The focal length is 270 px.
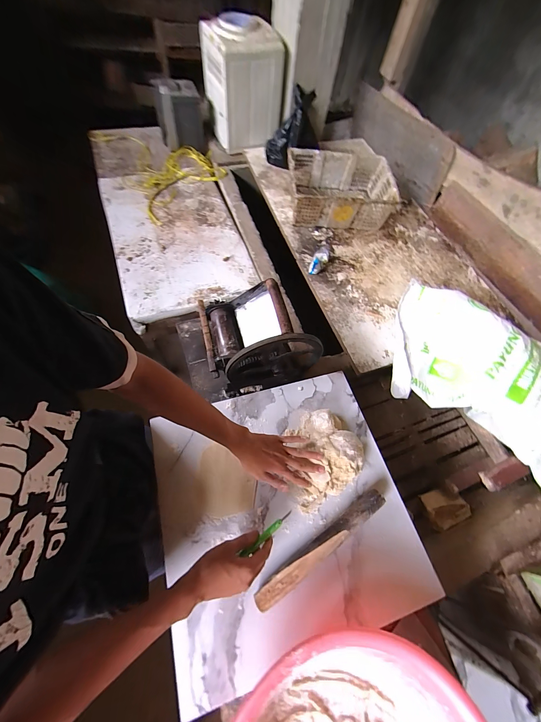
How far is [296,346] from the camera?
67.1 cm

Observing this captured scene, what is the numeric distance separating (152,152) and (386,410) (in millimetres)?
1673

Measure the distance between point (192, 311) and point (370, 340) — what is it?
0.688 m

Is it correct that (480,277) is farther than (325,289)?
Yes

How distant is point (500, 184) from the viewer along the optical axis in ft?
3.587

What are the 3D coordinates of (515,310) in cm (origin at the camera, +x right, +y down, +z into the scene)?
(104.0, -21.6, 115.8)

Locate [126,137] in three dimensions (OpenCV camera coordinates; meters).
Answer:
(-0.745, -1.158, 1.415)

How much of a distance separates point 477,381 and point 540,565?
467mm

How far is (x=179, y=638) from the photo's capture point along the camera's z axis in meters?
0.461

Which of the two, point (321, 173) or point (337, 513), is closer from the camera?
point (337, 513)

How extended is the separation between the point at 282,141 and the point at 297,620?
1683 millimetres

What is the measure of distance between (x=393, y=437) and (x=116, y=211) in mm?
1504

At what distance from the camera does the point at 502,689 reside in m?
1.074

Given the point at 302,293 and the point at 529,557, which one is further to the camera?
the point at 302,293

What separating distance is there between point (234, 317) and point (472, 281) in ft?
3.624

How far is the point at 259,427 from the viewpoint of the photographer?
63.4cm

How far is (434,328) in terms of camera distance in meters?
0.918

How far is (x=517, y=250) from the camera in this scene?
43.15 inches

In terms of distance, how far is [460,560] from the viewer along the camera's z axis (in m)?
0.753

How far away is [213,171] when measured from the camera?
1.365 meters

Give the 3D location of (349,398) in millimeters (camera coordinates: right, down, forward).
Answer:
(200, 95, 689)

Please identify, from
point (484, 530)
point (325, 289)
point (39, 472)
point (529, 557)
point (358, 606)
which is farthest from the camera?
point (325, 289)

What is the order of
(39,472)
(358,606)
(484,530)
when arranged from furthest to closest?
(484,530) > (358,606) > (39,472)
